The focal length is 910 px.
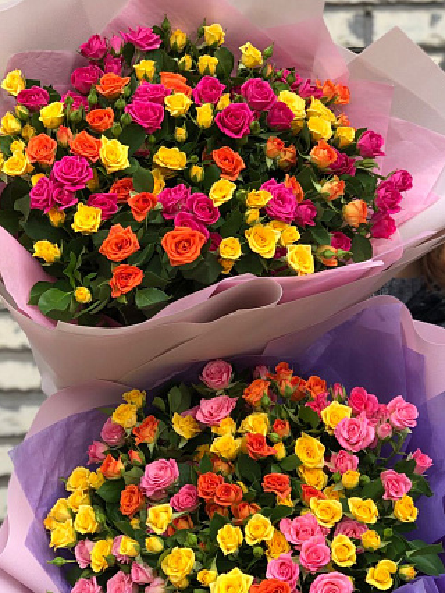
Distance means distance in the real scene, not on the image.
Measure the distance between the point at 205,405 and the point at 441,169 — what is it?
395 mm

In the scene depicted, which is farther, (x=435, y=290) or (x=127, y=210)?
(x=435, y=290)

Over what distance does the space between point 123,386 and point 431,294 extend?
2.52 ft

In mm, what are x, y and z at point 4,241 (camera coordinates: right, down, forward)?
(-214, -54, 900)

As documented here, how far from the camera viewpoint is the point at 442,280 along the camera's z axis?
1614 mm

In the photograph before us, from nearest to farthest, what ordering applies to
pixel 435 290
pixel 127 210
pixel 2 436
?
pixel 127 210, pixel 435 290, pixel 2 436

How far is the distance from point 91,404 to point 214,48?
429 millimetres

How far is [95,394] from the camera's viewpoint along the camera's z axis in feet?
3.42

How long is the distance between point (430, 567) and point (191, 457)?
0.28 m

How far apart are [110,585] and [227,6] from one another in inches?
25.4

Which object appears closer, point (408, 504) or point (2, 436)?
point (408, 504)

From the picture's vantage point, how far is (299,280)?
88 centimetres

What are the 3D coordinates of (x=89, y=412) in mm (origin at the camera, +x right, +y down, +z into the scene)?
(-153, 134, 1052)

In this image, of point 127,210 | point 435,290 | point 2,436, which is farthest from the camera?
point 2,436

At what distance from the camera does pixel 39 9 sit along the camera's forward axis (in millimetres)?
1008

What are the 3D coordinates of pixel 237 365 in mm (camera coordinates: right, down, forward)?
(17, 79, 1046)

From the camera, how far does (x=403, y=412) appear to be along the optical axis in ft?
3.21

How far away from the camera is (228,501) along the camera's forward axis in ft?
3.04

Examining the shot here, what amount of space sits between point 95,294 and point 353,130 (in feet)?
1.17

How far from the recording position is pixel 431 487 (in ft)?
3.34

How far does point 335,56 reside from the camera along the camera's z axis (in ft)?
3.51

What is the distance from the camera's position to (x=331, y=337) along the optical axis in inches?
41.9

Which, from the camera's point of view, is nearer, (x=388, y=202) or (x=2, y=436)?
(x=388, y=202)
